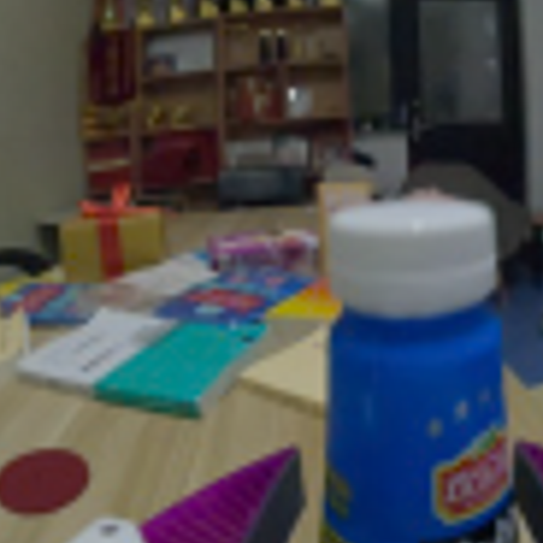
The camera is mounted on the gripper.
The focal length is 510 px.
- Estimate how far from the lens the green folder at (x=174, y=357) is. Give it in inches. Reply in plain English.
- Depth: 21.7 inches.
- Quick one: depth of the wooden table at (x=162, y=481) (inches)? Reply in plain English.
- The depth is 14.0 inches.
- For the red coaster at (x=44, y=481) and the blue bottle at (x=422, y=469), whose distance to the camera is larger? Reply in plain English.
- the red coaster
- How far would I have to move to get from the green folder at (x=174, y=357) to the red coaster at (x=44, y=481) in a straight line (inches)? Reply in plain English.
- I'd say 8.9 inches.
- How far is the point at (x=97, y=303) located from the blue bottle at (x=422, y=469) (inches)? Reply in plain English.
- Looks like 29.0 inches.
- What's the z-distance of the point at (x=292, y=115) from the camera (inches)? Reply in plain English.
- Approximately 125.7 inches.
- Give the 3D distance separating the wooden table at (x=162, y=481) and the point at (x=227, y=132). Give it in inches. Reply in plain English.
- approx 125.8 inches
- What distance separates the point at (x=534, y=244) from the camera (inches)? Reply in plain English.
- Its depth is about 123.7 inches.
